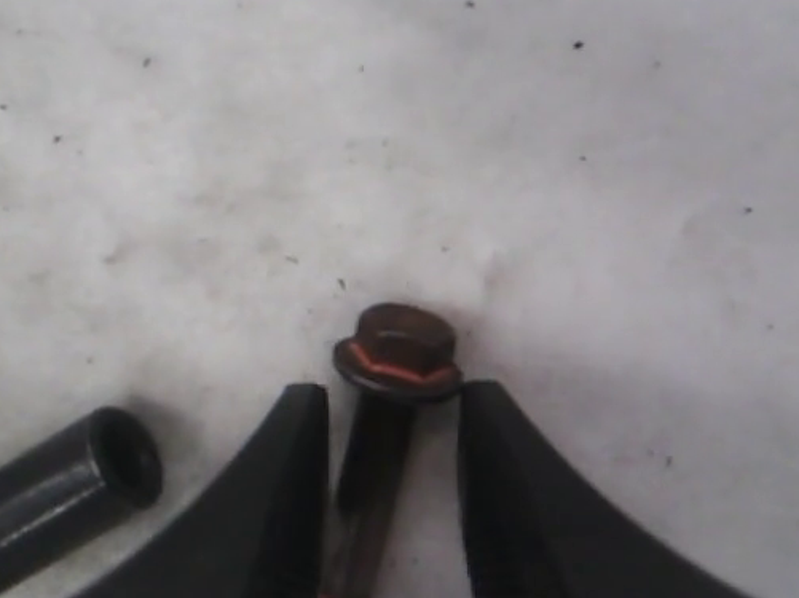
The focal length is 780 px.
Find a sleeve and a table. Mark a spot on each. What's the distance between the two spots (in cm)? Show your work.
Sleeve: pixel (35, 512), depth ≈ 12.2 cm
Table: pixel (554, 96), depth ≈ 12.7 cm
Difference across the image ≈ 10.5 cm
Depth difference = 12.7 − 12.2 = 0.5 cm
Total distance = √(difference across the image² + depth difference²) = √(10.5² + 0.5²) = 10.5 cm
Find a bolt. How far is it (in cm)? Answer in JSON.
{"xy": [394, 350], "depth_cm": 12.1}
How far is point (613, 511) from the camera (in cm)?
8.2
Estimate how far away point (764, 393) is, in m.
0.132
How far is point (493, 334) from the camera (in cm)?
13.2
